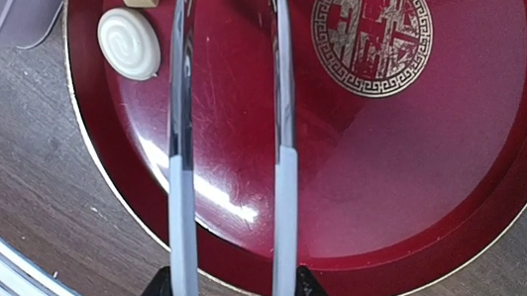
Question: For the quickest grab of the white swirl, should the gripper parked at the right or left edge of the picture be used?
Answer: Left.

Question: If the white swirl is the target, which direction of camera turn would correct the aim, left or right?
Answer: Left.

